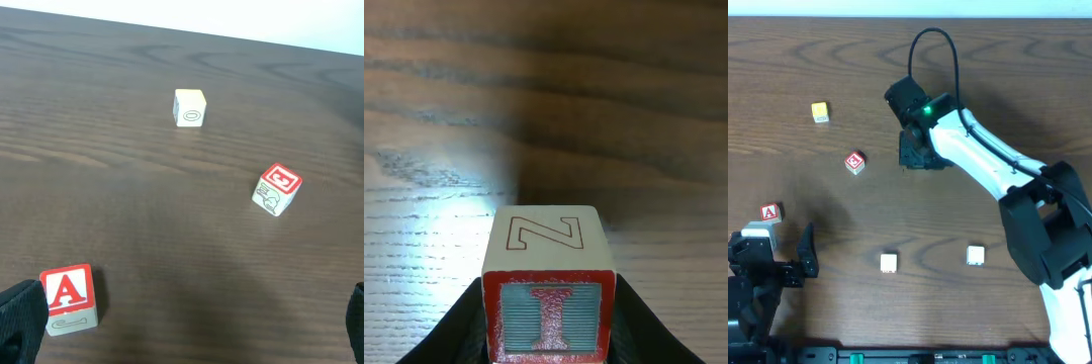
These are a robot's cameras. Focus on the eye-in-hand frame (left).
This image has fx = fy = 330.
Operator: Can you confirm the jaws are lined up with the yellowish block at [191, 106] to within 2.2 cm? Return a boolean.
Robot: true
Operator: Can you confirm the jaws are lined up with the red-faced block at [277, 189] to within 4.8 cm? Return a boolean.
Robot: false
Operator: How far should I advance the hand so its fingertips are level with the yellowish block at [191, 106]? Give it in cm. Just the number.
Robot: 28.6
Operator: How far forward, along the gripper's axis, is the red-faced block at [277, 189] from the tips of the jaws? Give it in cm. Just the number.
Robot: 18.1
